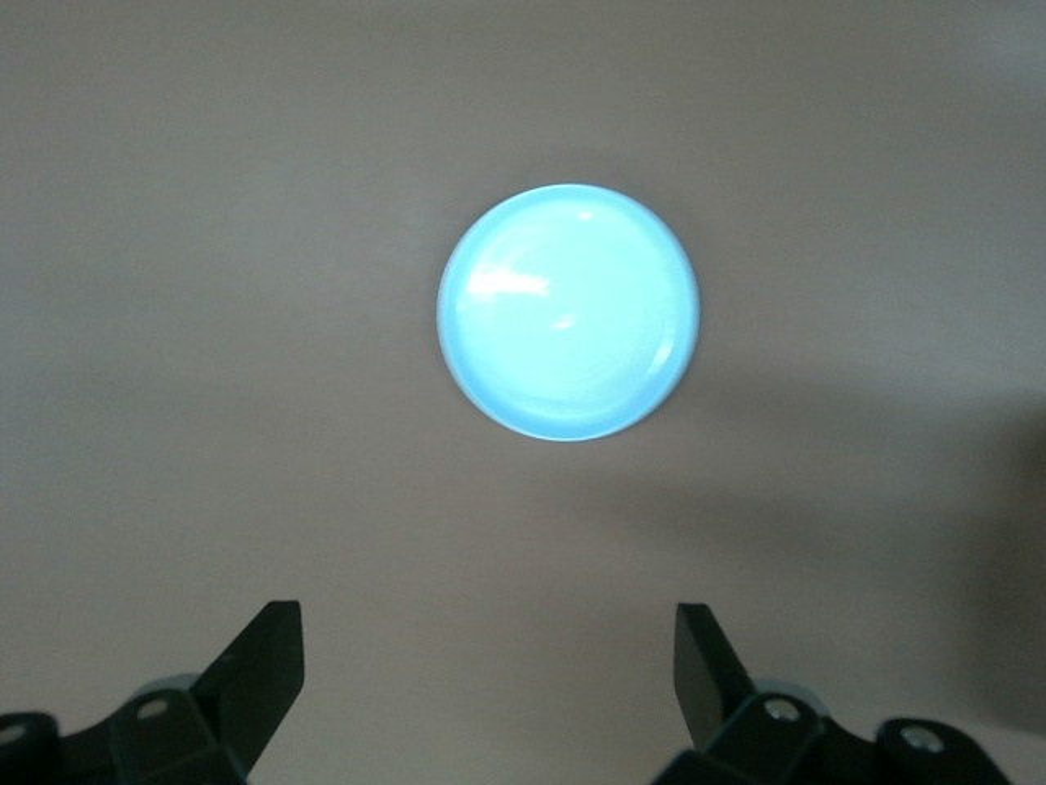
Ignore everything else; how wide is the light blue plate at 567,309? -> 18.9 centimeters
